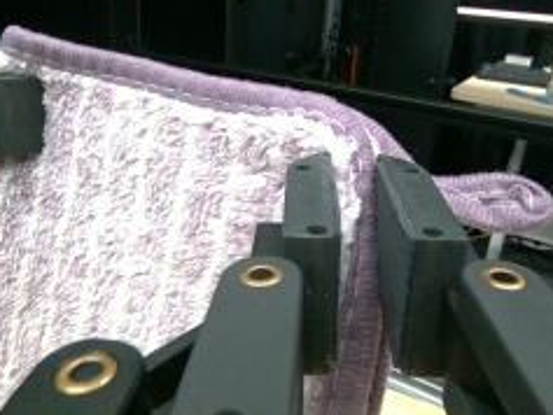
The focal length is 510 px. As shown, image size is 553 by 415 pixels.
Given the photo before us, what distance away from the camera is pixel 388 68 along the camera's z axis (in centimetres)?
169.3

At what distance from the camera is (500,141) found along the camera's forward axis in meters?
1.783

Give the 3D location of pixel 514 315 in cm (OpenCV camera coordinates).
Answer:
(3.0, 1.4, 6.2)

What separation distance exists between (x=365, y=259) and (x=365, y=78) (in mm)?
1879

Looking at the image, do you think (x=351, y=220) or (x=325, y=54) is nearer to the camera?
(x=351, y=220)

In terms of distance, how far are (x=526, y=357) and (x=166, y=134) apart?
0.359 feet

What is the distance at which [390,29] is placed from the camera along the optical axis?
5.495 feet

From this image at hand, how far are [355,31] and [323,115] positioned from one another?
186.2cm

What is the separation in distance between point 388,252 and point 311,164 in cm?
2.7

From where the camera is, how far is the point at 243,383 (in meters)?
0.053

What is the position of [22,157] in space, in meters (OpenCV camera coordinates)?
(-0.078, -0.016, 0.161)

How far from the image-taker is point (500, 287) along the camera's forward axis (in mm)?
68

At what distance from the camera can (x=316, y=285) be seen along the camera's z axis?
0.258ft

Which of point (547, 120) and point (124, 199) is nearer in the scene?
point (124, 199)

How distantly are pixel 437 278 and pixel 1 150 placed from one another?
0.420 ft

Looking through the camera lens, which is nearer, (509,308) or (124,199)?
(509,308)

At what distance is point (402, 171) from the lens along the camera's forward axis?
99 mm

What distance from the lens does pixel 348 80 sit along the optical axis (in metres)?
1.922

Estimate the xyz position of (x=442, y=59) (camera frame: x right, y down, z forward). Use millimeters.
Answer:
(461, -412, 1359)

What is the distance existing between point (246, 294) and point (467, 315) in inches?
1.19

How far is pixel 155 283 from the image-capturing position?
12.9cm

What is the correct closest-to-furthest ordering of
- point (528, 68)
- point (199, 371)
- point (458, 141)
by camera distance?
point (199, 371) → point (528, 68) → point (458, 141)

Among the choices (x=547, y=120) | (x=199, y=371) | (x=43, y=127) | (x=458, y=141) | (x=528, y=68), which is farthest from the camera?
(x=458, y=141)
